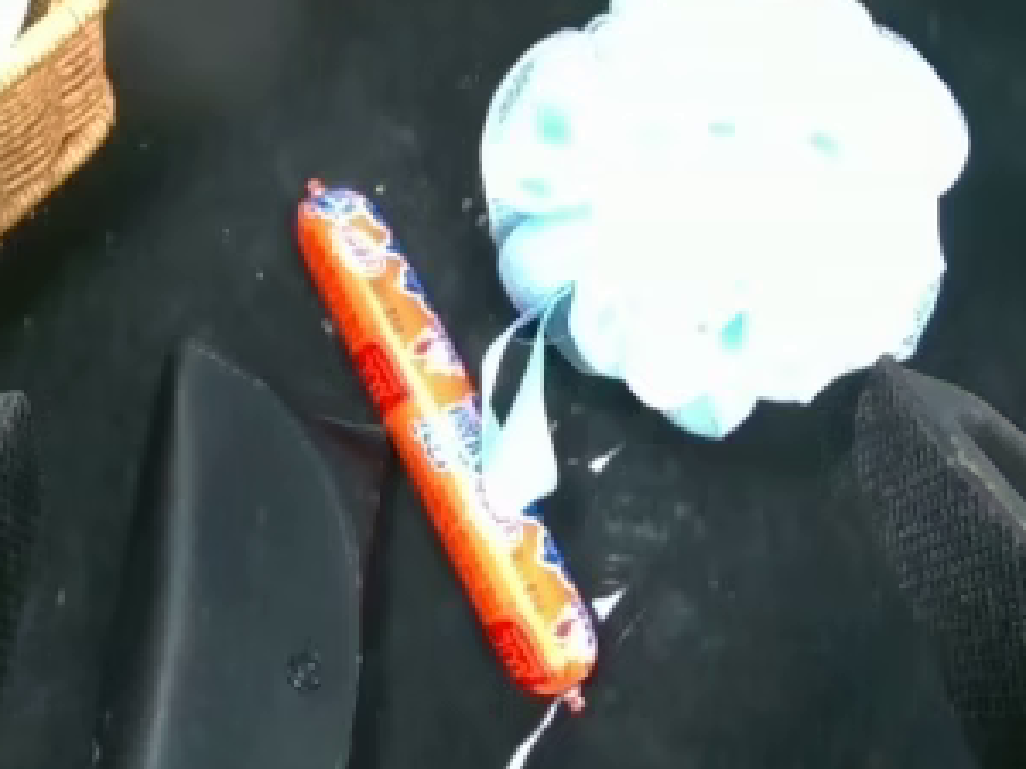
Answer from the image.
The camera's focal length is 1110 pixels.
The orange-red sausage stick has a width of 0.025 m.
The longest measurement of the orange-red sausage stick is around 0.171 m.
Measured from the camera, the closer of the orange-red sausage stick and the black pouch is the black pouch.
